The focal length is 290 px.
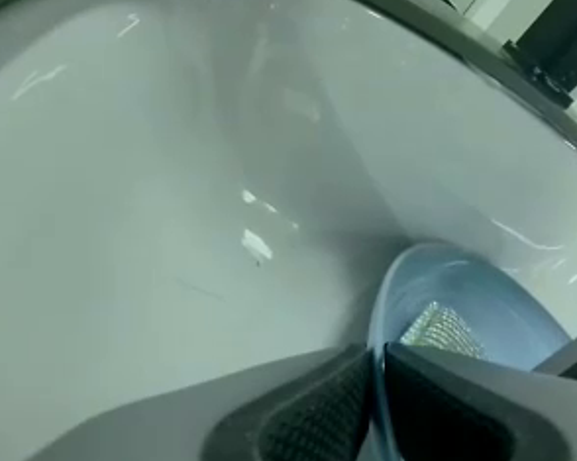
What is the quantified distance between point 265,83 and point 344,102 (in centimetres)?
3.6

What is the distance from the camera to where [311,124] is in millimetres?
130

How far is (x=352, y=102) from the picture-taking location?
126 millimetres

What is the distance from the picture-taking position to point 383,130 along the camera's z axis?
0.444 ft

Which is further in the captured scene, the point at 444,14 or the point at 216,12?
the point at 444,14

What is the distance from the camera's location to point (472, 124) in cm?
13.3

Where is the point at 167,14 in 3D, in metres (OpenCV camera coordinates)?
(-0.044, -0.069, 0.084)

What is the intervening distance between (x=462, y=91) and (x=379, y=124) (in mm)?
48

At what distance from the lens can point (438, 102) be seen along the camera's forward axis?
12.6cm

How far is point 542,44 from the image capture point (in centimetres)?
12.0

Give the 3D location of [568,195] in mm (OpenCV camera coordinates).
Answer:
(210, -23, 160)

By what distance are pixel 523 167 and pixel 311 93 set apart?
0.14 metres

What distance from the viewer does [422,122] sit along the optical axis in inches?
5.23

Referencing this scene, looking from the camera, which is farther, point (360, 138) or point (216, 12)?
point (360, 138)

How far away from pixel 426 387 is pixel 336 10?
0.459 ft

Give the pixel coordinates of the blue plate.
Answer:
(517, 299)

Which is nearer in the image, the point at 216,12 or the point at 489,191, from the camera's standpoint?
the point at 216,12

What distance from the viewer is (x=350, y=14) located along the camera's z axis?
4.06 inches

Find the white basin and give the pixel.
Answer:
(77, 197)
